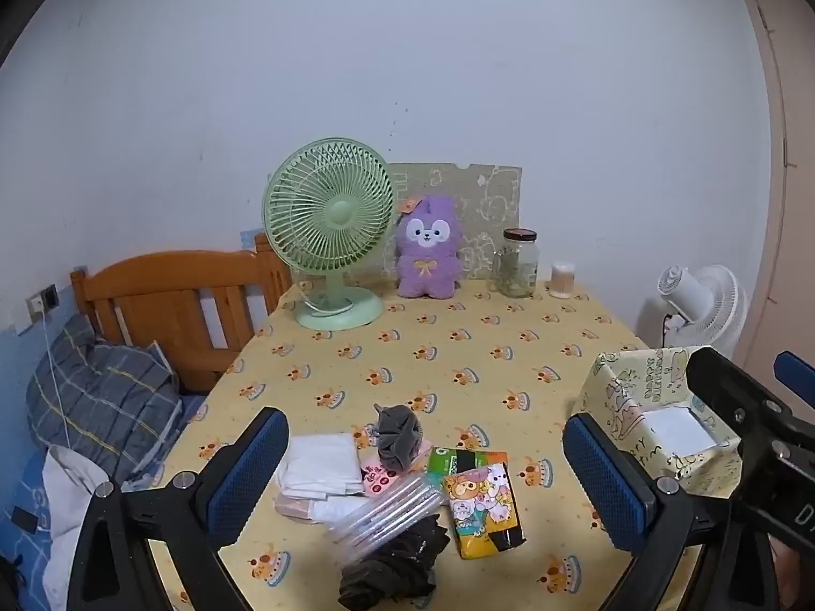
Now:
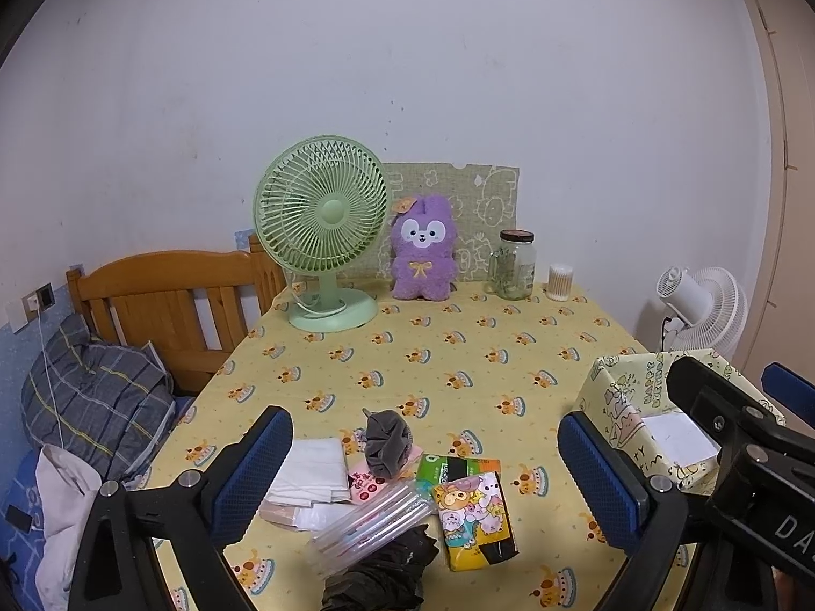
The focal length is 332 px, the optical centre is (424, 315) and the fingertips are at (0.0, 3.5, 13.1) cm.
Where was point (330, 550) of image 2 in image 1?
[345, 540]
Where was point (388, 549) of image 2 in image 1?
[402, 539]
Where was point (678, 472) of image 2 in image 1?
[677, 462]
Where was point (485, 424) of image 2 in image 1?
[492, 419]
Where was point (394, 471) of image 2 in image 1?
[406, 464]
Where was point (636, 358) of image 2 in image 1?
[637, 354]
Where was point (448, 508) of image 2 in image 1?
[459, 497]
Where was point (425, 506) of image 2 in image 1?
[437, 496]
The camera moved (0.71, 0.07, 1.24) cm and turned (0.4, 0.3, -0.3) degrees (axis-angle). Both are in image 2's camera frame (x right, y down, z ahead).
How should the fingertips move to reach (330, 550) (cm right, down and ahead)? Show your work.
Match in image 1: (345, 540)
Lens distortion: too large to triangulate
Depth: about 18.8 cm
Right of the camera: about -6.8 cm
Down from the camera: about 16.9 cm
Offset = (right, down, depth) - fingertips = (-6.8, 16.9, 18.8) - (0.0, 3.5, 13.1) = (-6.8, 13.4, 5.7) cm
Between the fingers? no
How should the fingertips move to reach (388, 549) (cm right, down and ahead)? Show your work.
Match in image 1: (402, 539)
Lens distortion: too large to triangulate
Depth: about 19.0 cm
Right of the camera: about -2.5 cm
Down from the camera: about 16.5 cm
Offset = (right, down, depth) - fingertips = (-2.5, 16.5, 19.0) - (0.0, 3.5, 13.1) = (-2.5, 13.0, 5.9) cm
Between the fingers? no
